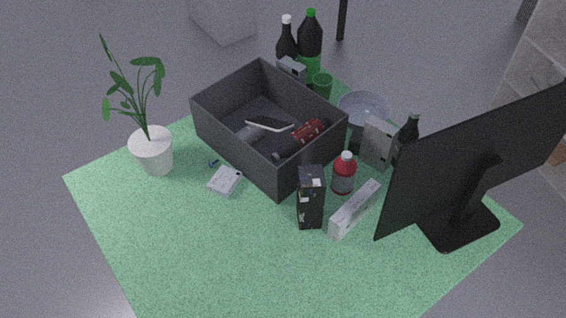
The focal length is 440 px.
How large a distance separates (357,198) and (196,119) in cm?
57.8

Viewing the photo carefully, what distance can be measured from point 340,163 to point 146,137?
1.890ft

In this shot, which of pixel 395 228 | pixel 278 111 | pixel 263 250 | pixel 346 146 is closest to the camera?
pixel 395 228

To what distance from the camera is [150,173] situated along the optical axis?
137.7 centimetres

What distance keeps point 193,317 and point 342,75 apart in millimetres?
2080

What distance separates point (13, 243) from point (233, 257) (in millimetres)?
1440

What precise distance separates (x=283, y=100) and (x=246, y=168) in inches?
12.83

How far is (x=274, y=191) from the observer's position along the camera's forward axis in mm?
1285

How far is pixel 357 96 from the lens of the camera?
61.28 inches

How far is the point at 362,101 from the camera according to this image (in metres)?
1.565

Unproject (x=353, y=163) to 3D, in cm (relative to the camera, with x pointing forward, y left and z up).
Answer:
(126.4, -20.1, -1.4)

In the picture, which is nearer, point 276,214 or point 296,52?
point 276,214

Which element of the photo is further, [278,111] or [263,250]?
[278,111]

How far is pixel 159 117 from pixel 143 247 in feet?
4.970

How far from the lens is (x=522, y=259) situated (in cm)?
201.7

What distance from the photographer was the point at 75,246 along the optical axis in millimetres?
2075

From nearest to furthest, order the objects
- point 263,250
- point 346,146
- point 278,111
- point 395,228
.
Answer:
point 395,228
point 263,250
point 346,146
point 278,111

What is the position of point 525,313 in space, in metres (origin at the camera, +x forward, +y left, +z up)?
(1.855, -1.018, -0.650)

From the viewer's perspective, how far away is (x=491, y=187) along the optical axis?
1.229 metres

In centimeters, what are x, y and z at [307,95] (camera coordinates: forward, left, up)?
(141.8, -8.0, 20.3)

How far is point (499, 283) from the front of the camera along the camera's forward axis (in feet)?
6.371

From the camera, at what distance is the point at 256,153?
1233 mm
